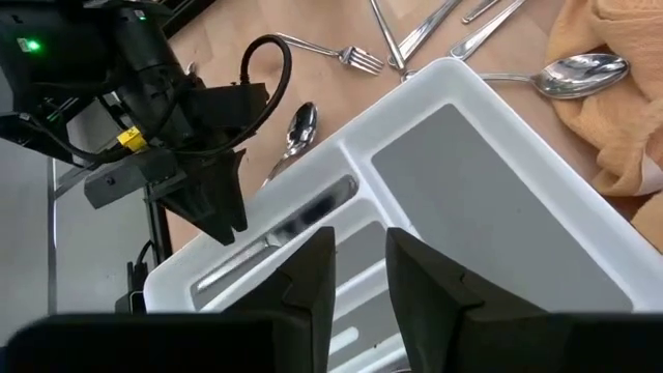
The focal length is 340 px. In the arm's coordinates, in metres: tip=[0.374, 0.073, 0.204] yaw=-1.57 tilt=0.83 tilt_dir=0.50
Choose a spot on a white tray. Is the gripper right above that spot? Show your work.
White tray: pixel (461, 179)
Where the gripper would land: (455, 282)
Error right in the picture ≈ 0.015 m
Error up in the picture ≈ 0.088 m
Picture right, in the arm's axes = (cos(yaw), sin(yaw)) = (cos(-1.57), sin(-1.57)) = (0.001, -1.000)
Picture up, in the arm's axes = (-sin(yaw), cos(yaw)) = (1.000, 0.001)
Move = error right · picture right + error up · picture up = 0.015 · (0.001, -1.000) + 0.088 · (1.000, 0.001) = (0.088, -0.015) m
Target = tip + move = (0.374, 0.073) + (0.088, -0.015) = (0.462, 0.058) m
Length of the move = √(0.088² + (-0.015)²) = 0.089 m
Lined up (within 0.02 m)? 0.089 ≥ 0.02, so no
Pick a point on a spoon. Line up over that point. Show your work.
Spoon: pixel (581, 74)
Where the gripper would land: (455, 282)
Error right in the picture ≈ 0.118 m
Error up in the picture ≈ 0.157 m
Picture right, in the arm's axes = (cos(yaw), sin(yaw)) = (cos(-1.57), sin(-1.57)) = (0.001, -1.000)
Picture up, in the arm's axes = (-sin(yaw), cos(yaw)) = (1.000, 0.001)
Move = error right · picture right + error up · picture up = 0.118 · (0.001, -1.000) + 0.157 · (1.000, 0.001) = (0.157, -0.118) m
Target = tip + move = (0.374, 0.073) + (0.157, -0.118) = (0.531, -0.045) m
Length of the move = √(0.157² + (-0.118)²) = 0.196 m
Lined up already (within 0.02 m)? 0.196 ≥ 0.02, so no
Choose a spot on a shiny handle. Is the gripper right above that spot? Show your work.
Shiny handle: pixel (463, 47)
Where the gripper would land: (455, 282)
Error right in the picture ≈ 0.035 m
Error up in the picture ≈ 0.229 m
Picture right, in the arm's axes = (cos(yaw), sin(yaw)) = (cos(-1.57), sin(-1.57)) = (0.001, -1.000)
Picture up, in the arm's axes = (-sin(yaw), cos(yaw)) = (1.000, 0.001)
Move = error right · picture right + error up · picture up = 0.035 · (0.001, -1.000) + 0.229 · (1.000, 0.001) = (0.229, -0.035) m
Target = tip + move = (0.374, 0.073) + (0.229, -0.035) = (0.603, 0.038) m
Length of the move = √(0.229² + (-0.035)²) = 0.232 m
Lined up (within 0.02 m)? 0.232 ≥ 0.02, so no
